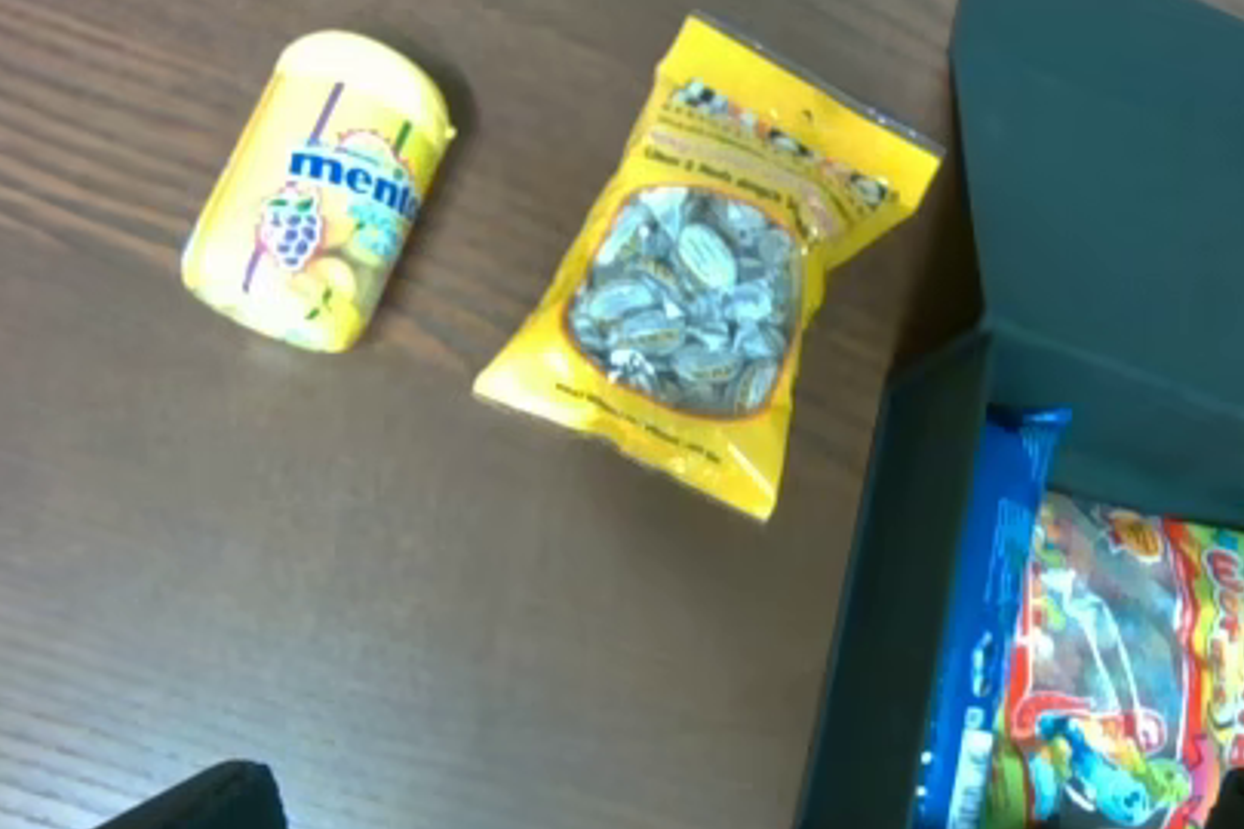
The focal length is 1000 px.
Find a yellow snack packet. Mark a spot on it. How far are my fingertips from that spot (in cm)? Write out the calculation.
Where the fingertips would meet: pixel (726, 818), depth: about 9.5 cm
Yellow snack packet: pixel (772, 173), depth: about 36.1 cm
Forward = object depth - fingertip depth = 36.1 - 9.5 = 26.6 cm
Right of the fingertips: about 1.4 cm
Down from the fingertips: about -13.9 cm
Straight-line distance = sqrt(forward^2 + right^2 + down^2) = sqrt(26.6^2 + 1.4^2 + (-13.9)^2) = 30.0 cm
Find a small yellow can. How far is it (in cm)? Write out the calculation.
Position in the image: (330, 173)
Opposite edges: (255, 326), (392, 51)
Size in the image = sqrt((392 - 255)^2 + (326 - 51)^2) = 307 px
Physical size: about 9.7 cm
Depth = focal length * physical size / size in the image = 1000 * 9.7 / 307 = 31.6 cm
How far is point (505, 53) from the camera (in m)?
0.383
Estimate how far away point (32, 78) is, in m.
0.335
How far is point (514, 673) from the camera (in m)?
0.345
